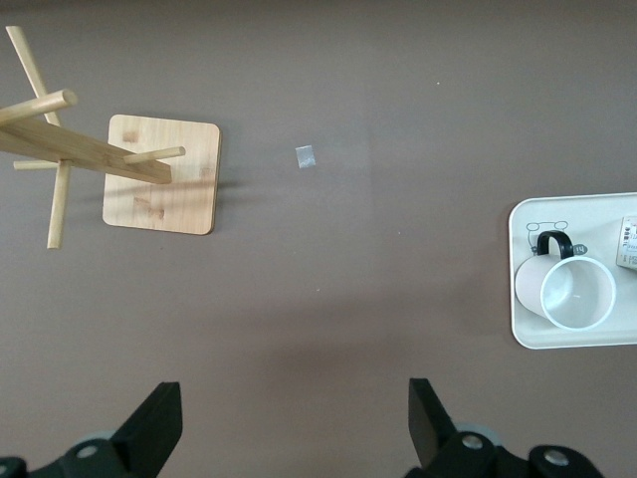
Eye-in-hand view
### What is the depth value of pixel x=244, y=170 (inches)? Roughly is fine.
22

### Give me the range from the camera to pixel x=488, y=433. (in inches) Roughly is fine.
23

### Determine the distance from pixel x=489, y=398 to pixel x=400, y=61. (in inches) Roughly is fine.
20

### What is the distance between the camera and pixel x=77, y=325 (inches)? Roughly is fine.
23

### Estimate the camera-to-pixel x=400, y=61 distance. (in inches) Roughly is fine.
22

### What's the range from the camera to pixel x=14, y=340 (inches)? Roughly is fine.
23

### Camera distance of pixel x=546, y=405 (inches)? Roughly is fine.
22

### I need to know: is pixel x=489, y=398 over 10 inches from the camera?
Yes.

